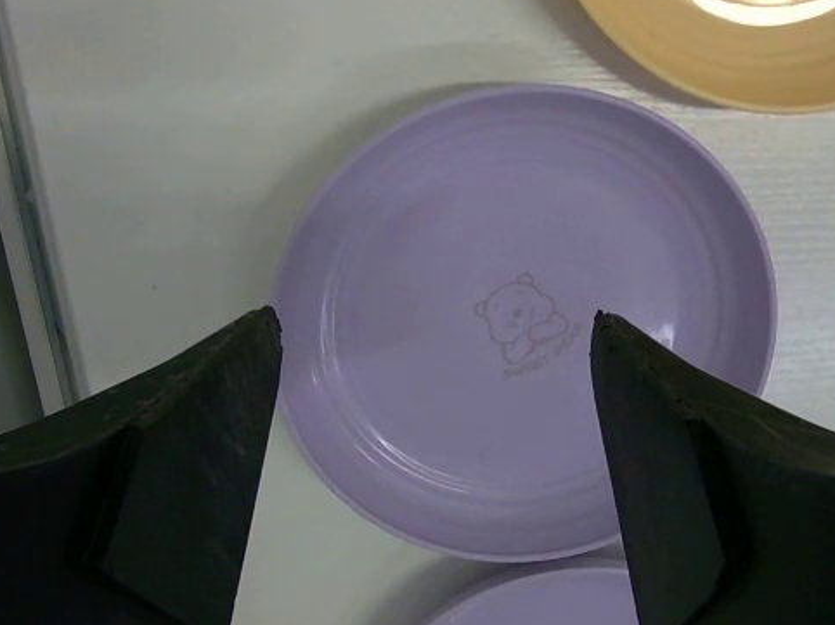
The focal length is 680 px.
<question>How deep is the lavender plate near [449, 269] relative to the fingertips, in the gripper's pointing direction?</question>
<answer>3.4 inches</answer>
